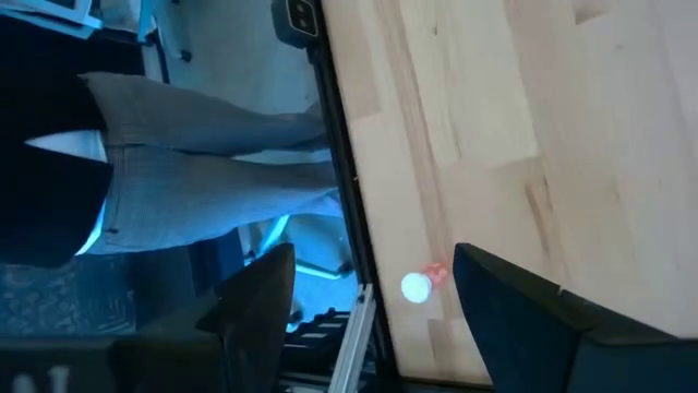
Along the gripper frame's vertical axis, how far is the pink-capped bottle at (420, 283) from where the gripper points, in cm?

12.3 cm down

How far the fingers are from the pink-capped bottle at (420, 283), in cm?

21.1 cm

